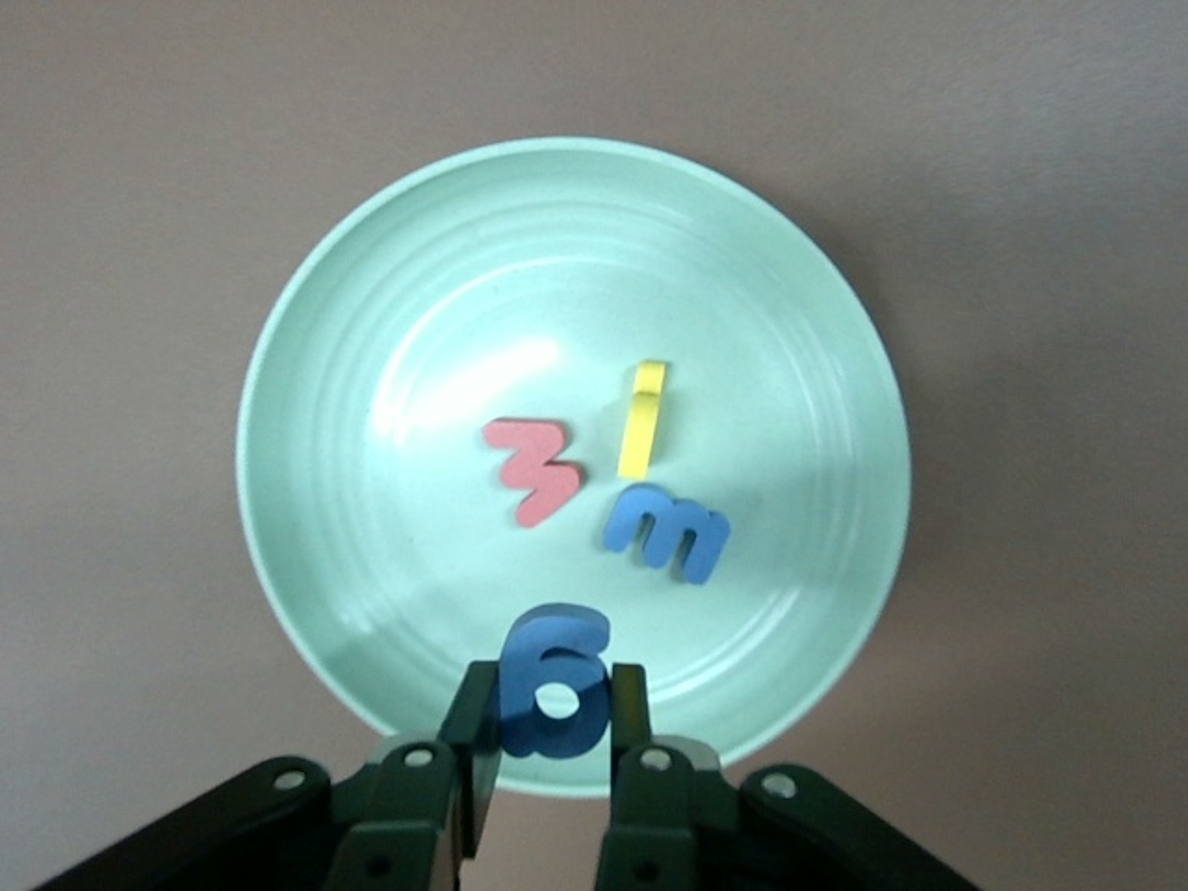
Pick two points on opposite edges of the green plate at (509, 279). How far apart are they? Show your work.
Actual span ≈ 19.7 cm
Edges: (241, 414), (909, 472)
Span in the image = √((909 - 241)² + (472 - 414)²) = 671 px
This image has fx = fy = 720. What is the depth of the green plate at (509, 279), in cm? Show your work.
Depth = focal length · actual span / span in the image = 720 · 19.7 / 671 = 21.1 cm
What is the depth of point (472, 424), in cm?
23.3
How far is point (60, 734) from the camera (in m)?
0.28
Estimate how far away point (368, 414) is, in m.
0.23
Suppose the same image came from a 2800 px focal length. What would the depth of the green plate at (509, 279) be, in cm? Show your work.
Depth = focal length · actual span / span in the image = 2800 · 19.7 / 671 = 82.2 cm
